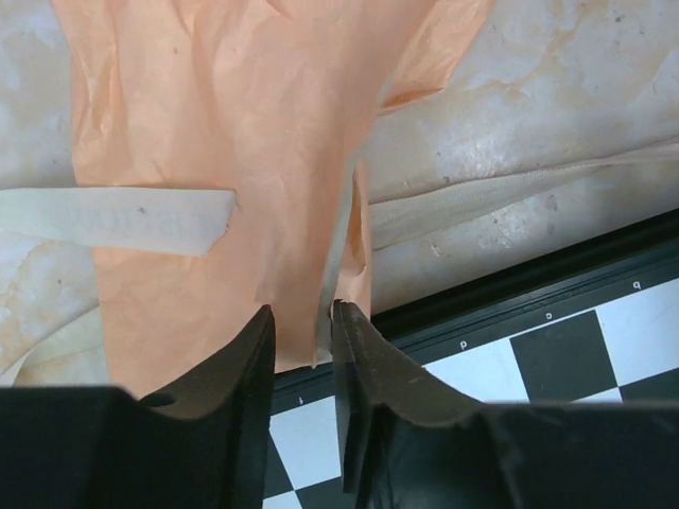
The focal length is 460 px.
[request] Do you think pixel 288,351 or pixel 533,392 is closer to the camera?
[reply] pixel 288,351
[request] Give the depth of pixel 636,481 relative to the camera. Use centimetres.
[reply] about 3.2 cm
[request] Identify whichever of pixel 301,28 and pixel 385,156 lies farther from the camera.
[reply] pixel 385,156
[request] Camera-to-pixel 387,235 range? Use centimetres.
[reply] about 21.9 cm
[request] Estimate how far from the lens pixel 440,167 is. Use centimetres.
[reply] about 21.5 cm
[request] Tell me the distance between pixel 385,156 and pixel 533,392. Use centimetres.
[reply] about 11.9 cm
